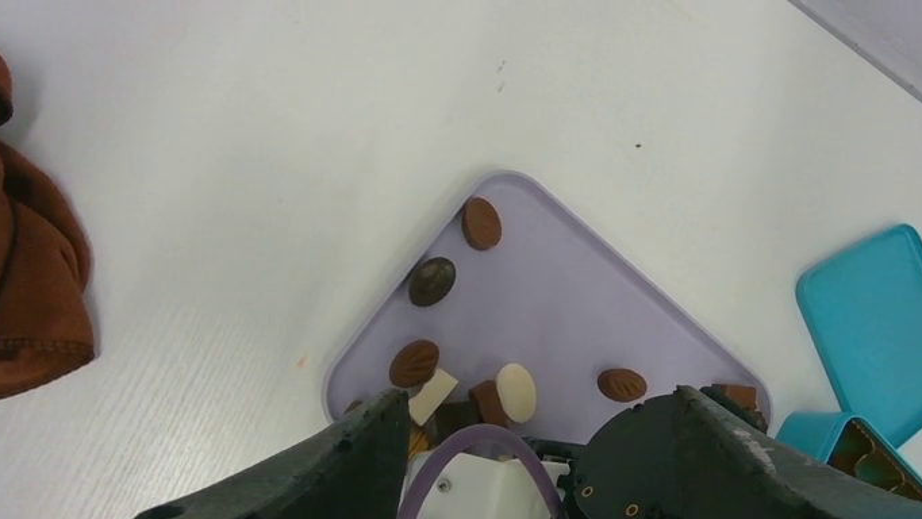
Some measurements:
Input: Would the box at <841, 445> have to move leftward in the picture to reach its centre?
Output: yes
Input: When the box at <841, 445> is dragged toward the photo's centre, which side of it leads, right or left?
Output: left
